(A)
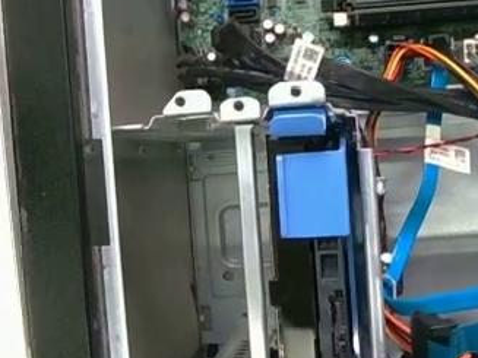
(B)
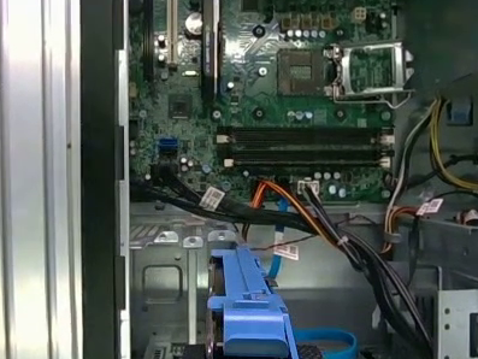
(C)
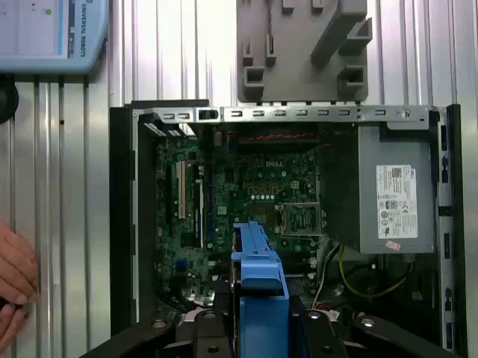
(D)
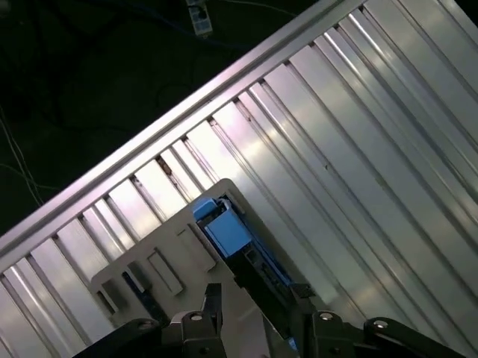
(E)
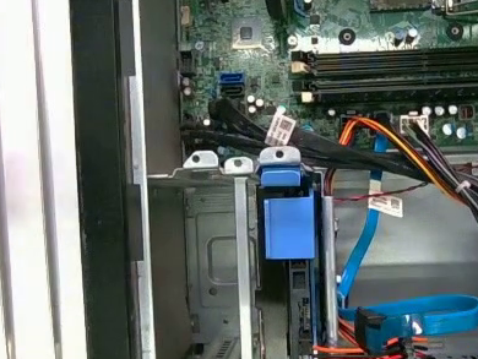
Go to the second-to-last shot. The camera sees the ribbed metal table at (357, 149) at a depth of 14.3 in.
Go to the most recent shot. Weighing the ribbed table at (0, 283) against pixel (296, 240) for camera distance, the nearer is pixel (296, 240).
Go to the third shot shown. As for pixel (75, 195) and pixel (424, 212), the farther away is pixel (75, 195).
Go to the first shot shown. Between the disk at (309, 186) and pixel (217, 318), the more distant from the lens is pixel (217, 318).
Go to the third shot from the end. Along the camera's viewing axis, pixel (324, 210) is 17.0 in out.
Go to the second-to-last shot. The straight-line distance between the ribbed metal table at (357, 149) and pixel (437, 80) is 5.3 in.
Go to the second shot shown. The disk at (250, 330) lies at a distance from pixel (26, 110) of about 14.9 in.
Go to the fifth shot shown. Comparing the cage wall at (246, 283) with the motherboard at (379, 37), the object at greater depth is the motherboard.
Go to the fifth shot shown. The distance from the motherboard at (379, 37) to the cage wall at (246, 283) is 8.6 in.
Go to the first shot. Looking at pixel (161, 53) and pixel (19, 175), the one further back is pixel (161, 53).
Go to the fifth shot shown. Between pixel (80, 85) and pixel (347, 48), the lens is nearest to pixel (80, 85).
